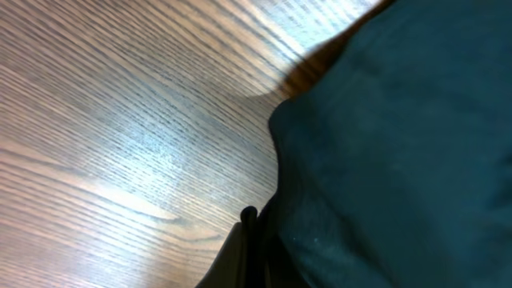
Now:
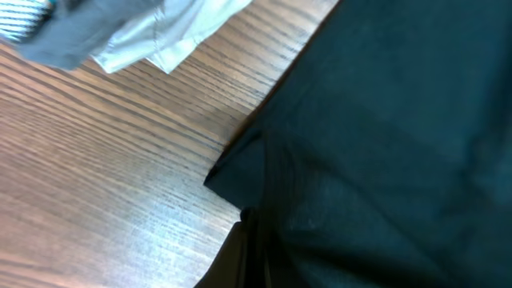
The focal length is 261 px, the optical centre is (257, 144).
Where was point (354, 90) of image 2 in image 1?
[460, 15]
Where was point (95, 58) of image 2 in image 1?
out of view
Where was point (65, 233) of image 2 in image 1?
[92, 132]
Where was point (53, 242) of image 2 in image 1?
[76, 140]
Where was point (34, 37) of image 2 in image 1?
out of view
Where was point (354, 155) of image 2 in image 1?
[429, 92]
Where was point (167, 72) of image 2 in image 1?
out of view
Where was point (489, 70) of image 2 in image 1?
out of view
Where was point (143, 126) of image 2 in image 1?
[209, 13]
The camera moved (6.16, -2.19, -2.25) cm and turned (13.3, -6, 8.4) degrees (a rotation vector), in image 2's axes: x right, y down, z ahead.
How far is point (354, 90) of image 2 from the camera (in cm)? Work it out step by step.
In image 1: (460, 15)
Lens distortion: small
Without the rotation = (460, 15) rotated by (-13.3, 6, -8.4) degrees = (467, 47)
Disparity in x = 467 − 354 = 113 px
Pixels from centre = 467 − 257 = 210 px
Depth = (focal length × move right − pixels from centre × move ahead) ÷ disparity = (261 × 6.16 − 210 × (-2.25)) ÷ 113 = (1607.76 − (-472.5)) ÷ 113 = 2080.26 ÷ 113 = 18.4 cm
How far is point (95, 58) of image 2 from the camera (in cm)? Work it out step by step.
In image 1: out of view, so can't triangulate
Depth by eye ≈ 13.7 cm
